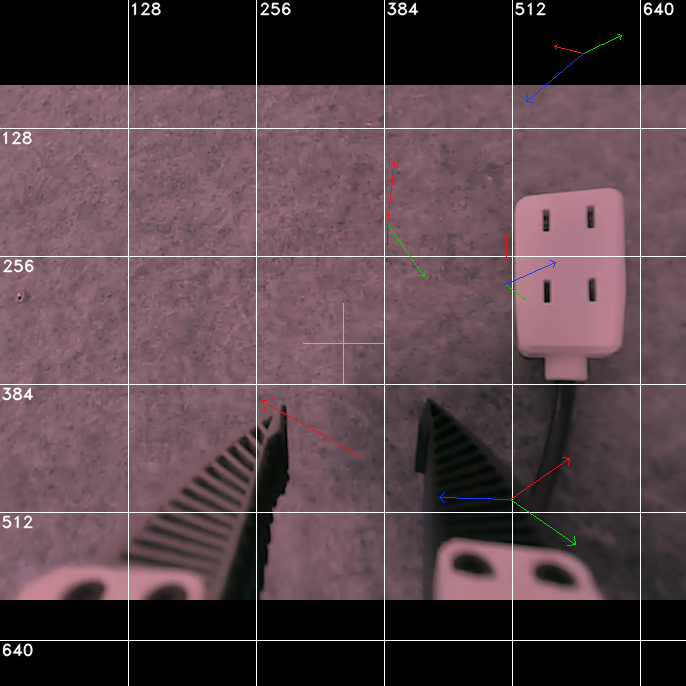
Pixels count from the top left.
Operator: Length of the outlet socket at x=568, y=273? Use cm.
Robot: approximately 5.5 centimetres
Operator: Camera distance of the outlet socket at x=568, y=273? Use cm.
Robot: approximately 14.2 centimetres
